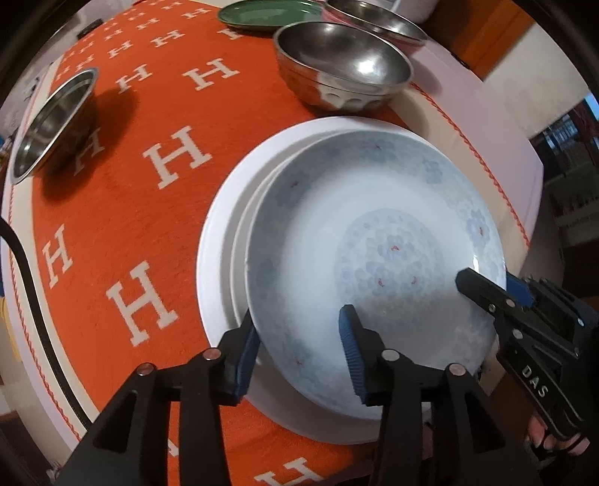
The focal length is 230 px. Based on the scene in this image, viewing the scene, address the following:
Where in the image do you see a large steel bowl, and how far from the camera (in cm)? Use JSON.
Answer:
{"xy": [344, 71], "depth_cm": 16.2}

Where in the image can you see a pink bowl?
(378, 22)

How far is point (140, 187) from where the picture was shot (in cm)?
14.6

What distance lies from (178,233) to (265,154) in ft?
0.26

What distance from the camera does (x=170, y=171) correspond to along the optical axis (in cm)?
15.1

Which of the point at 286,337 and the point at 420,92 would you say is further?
the point at 420,92

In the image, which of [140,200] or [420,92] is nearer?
[140,200]

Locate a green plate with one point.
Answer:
[270,13]

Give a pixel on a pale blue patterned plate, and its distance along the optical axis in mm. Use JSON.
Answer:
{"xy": [374, 224], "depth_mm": 149}

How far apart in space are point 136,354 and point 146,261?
7.0cm

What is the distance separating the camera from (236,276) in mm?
125

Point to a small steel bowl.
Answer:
[52, 126]

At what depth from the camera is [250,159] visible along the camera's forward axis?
0.455 feet

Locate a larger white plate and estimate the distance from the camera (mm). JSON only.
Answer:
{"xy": [221, 239], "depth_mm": 126}

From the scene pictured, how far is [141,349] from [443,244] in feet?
0.77

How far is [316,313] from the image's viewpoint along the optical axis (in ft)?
0.43

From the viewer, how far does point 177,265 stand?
0.14m

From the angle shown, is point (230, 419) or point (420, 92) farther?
point (420, 92)

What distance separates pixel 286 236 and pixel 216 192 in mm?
63

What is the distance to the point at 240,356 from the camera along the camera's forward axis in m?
0.08

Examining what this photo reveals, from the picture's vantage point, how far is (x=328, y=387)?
0.355 ft

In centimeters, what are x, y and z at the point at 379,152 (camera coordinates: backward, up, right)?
(-14.4, 7.1, 5.7)

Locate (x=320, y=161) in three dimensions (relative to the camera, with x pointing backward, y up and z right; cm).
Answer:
(-13.7, 5.8, 1.4)
